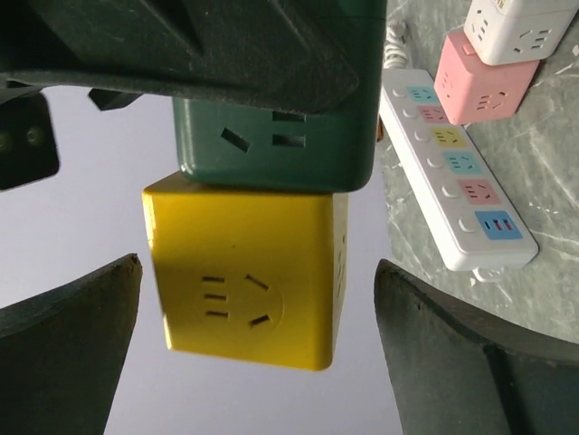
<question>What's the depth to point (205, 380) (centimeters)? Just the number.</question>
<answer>68.4</answer>
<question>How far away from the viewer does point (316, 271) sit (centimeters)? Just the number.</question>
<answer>11.2</answer>
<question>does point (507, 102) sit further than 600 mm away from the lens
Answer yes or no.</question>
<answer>no</answer>
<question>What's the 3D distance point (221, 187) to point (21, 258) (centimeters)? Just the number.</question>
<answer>69.7</answer>
